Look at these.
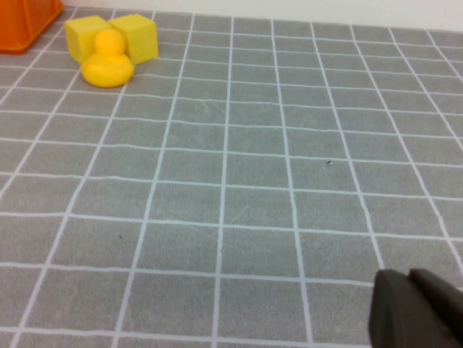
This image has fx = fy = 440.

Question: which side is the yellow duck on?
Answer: left

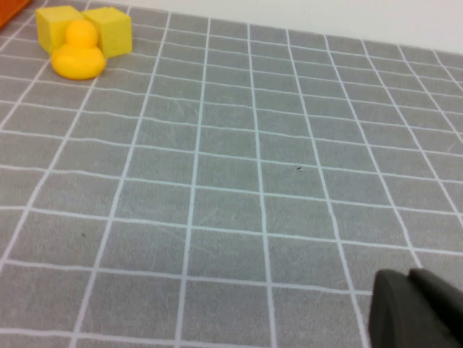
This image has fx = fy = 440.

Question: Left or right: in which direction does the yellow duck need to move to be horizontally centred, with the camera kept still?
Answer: right

